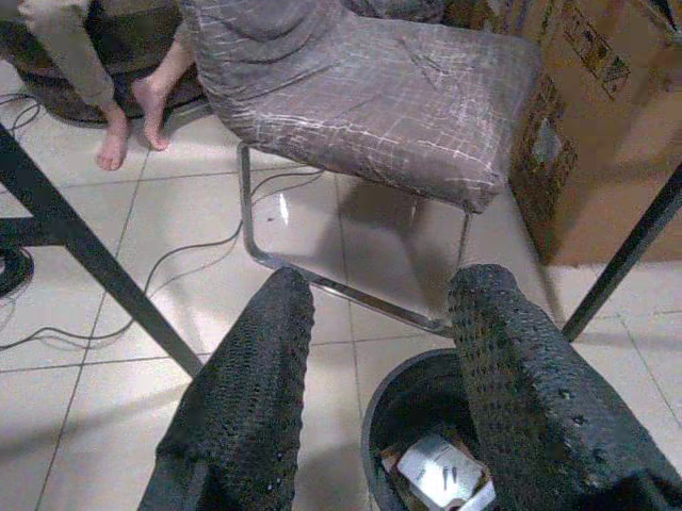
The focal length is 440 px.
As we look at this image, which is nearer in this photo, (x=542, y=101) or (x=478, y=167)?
(x=478, y=167)

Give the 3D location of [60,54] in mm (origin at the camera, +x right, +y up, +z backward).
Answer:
(-649, 459, -988)

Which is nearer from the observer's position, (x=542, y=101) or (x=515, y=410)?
(x=515, y=410)

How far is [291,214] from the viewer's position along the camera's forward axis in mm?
1049

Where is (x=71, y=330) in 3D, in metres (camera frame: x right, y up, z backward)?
(-0.560, -0.154, -0.889)

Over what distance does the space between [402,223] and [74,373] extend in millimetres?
748

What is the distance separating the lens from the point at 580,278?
91.2 centimetres

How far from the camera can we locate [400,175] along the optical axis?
0.594 metres

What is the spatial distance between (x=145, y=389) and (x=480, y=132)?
735 mm

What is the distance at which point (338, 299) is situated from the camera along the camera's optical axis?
0.914m

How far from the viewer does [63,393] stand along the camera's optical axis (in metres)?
0.817

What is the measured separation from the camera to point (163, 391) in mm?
812

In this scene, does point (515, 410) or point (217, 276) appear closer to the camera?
point (515, 410)

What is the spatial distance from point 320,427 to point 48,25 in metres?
1.016

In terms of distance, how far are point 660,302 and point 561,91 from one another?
0.477 m

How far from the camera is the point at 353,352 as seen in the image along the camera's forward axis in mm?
846

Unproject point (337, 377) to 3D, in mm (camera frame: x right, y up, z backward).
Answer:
(-14, -230, -819)

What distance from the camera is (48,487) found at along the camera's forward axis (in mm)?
728

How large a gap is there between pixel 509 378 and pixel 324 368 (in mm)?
789

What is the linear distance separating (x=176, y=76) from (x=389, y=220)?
662 millimetres

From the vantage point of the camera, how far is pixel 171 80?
110.7cm

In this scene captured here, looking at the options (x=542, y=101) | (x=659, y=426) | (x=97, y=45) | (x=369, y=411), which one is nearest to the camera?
(x=369, y=411)

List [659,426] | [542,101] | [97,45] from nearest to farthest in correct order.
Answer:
[659,426]
[542,101]
[97,45]
